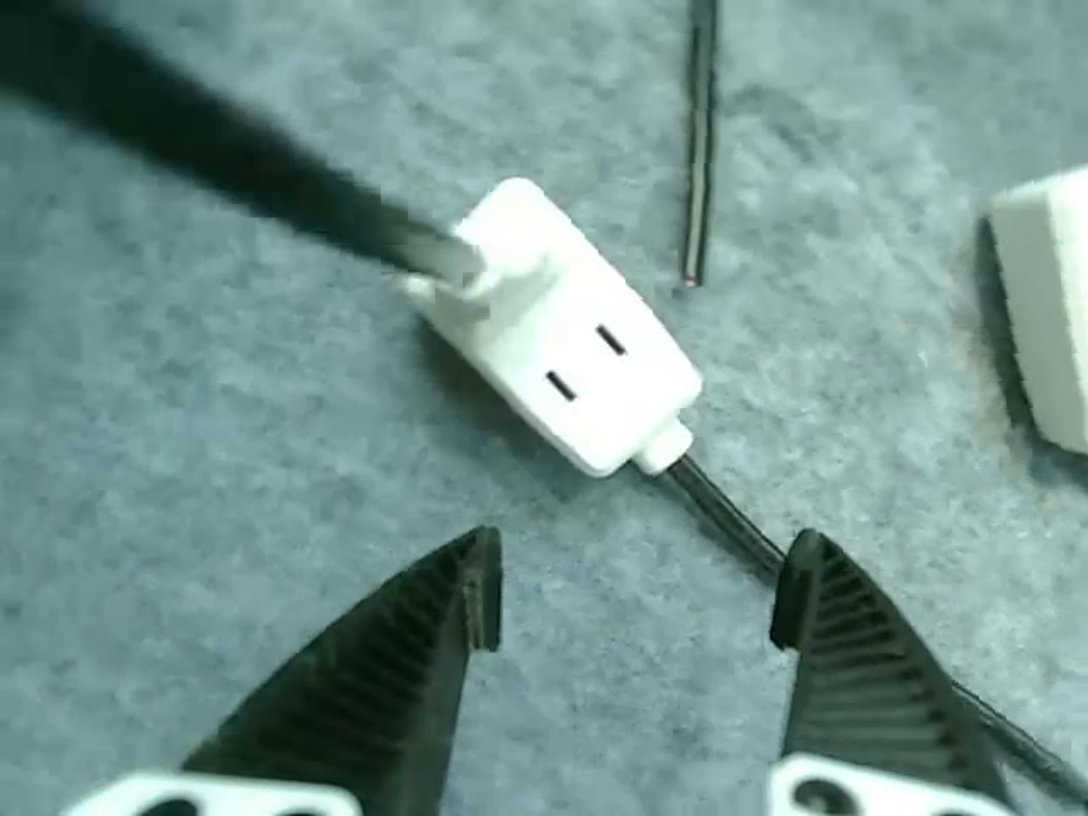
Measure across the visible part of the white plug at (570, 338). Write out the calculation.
Real size ≈ 2.8 cm
Opposite edges: (508, 400), (626, 285)
Size in the image = √((626 - 508)² + (400 - 285)²) = 165 px
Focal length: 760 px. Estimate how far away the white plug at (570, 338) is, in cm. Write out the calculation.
Distance from the camera = focal length × real size / size in the image = 760 × 2.8 / 165 = 12.9 cm
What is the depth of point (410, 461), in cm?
15.4
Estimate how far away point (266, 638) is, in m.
0.159
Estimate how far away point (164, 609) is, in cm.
15.7
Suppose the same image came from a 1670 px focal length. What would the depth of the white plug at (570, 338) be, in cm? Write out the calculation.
Distance from the camera = focal length × real size / size in the image = 1670 × 2.8 / 165 = 28.3 cm
